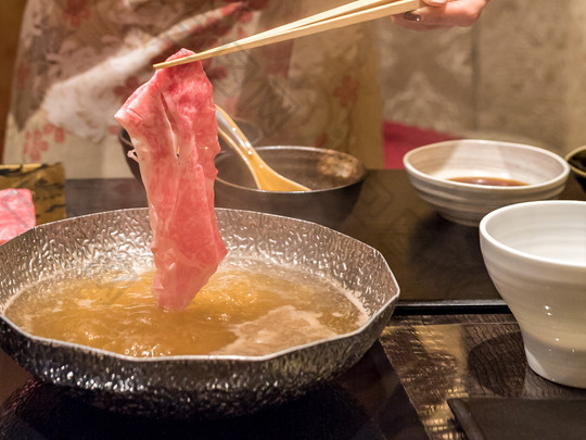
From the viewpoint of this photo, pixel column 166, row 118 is nine hundred fifty millimetres away.
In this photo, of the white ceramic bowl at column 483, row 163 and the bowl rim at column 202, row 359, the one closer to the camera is the bowl rim.
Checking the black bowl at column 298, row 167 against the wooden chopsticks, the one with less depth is the wooden chopsticks.
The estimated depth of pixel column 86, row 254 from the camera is nine hundred sixty-five millimetres.
